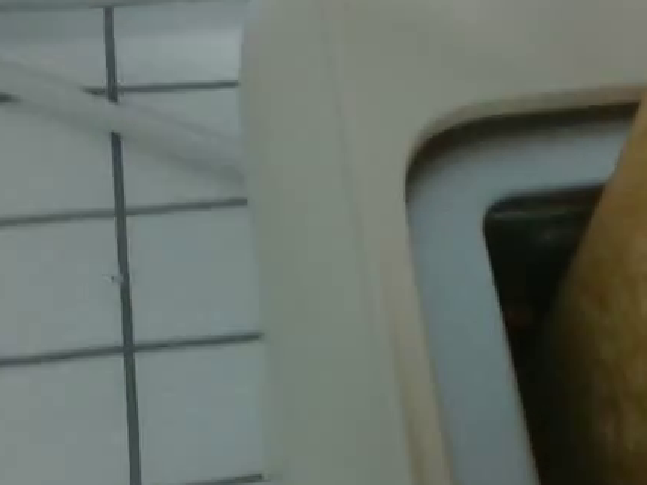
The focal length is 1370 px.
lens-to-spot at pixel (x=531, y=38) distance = 8 inches
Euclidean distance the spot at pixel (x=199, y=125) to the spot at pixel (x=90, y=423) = 4 inches
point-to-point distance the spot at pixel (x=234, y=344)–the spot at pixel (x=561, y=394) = 7 inches
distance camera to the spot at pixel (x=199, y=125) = 16 inches
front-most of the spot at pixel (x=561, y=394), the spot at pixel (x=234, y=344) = the spot at pixel (x=561, y=394)
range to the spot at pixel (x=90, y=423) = 14 inches
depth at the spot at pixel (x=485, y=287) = 7 inches
